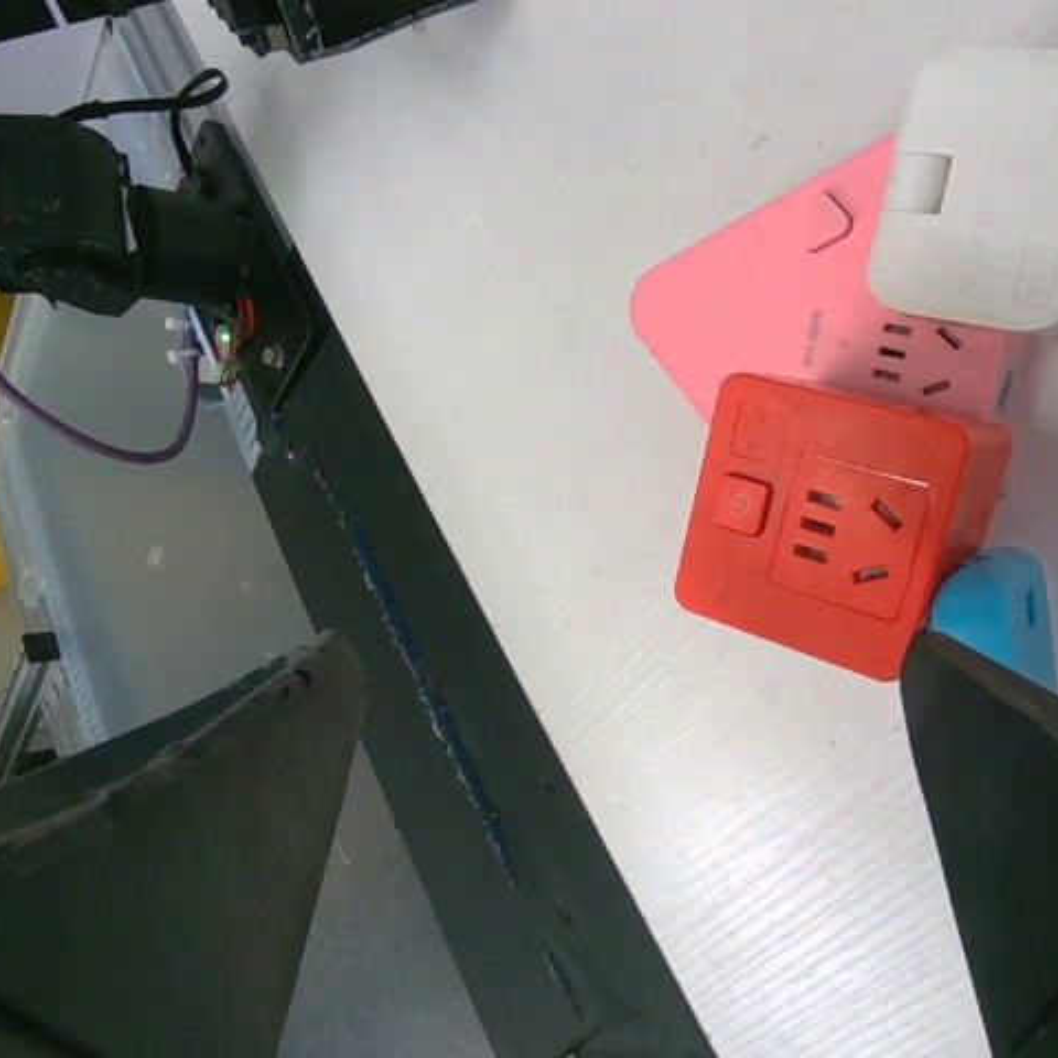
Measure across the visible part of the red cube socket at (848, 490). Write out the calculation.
Physical span ≈ 5.9 cm
Opposite edges: (812, 654), (869, 399)
Span in the image = √((869 − 812)² + (654 − 399)²) = 261 px
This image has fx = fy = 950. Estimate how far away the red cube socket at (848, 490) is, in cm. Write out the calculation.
Depth = focal length × physical span / span in the image = 950 × 5.9 / 261 = 21.5 cm
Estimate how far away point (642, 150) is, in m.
0.362
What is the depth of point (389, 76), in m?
0.469
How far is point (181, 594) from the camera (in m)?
0.647
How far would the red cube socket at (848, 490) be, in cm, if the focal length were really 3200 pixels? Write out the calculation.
Depth = focal length × physical span / span in the image = 3200 × 5.9 / 261 = 72.3 cm
